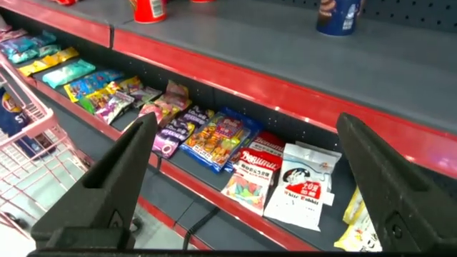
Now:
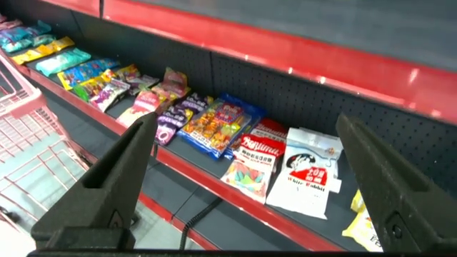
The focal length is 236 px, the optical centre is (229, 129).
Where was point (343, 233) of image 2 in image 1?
[335, 245]
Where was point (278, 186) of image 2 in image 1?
[275, 199]
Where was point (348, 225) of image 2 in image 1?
[340, 237]
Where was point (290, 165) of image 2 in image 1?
[286, 180]
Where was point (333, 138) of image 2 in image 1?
[327, 152]
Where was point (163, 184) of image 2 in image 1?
[165, 191]
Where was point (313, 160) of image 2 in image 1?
[308, 174]
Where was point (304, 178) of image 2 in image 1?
[299, 191]
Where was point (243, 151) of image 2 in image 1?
[242, 165]
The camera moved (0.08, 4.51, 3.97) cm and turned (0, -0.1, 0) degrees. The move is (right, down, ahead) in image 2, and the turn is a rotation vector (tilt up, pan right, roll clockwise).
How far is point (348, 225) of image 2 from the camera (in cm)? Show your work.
Same point in image 1: (340, 237)
Lens distortion: small
With the camera's turn undone = (340, 237) rotated by (0, 0.1, 0) degrees = (341, 237)
Parallax in y = 237 - 225 = 12 px
Pixels from centre = 237 - 129 = 108 px
Depth = (focal length * move down - pixels from centre * move ahead) / parallax = (236 * 4.51 - 108 * 3.97) / 12 = (1064.36 - 428.76) / 12 = 635.6 / 12 = 53.0 cm
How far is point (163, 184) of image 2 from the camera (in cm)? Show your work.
Same point in image 1: (165, 191)
Lens distortion: small
With the camera's turn undone = (165, 191) rotated by (0, 0.1, 0) degrees = (165, 191)
Parallax in y = 191 - 184 = 7 px, too small to triangulate
Estimated depth ≈ 107.9 cm
